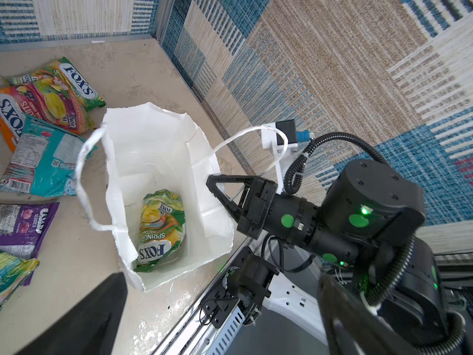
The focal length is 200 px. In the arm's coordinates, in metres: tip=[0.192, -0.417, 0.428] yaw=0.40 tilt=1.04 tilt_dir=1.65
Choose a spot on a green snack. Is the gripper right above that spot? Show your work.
Green snack: pixel (162, 227)
Where the gripper would land: (122, 285)
Error right in the image: about 0.045 m
Error up in the image: about 0.098 m
Image right, in the arm's axes = (cos(yaw), sin(yaw)) = (cos(0.40), sin(0.40)) = (0.921, 0.389)
Image up, in the arm's axes = (-sin(yaw), cos(yaw)) = (-0.389, 0.921)
Move = error right * image right + error up * image up = 0.045 * (0.921, 0.389) + 0.098 * (-0.389, 0.921) = (0.003, 0.108) m
New position = tip + move = (0.192, -0.417) + (0.003, 0.108) = (0.195, -0.309) m
Distance to move = sqrt(0.003^2 + 0.108^2) = 0.108 m
Lined up (within 0.02 m)? 0.108 >= 0.02, so no
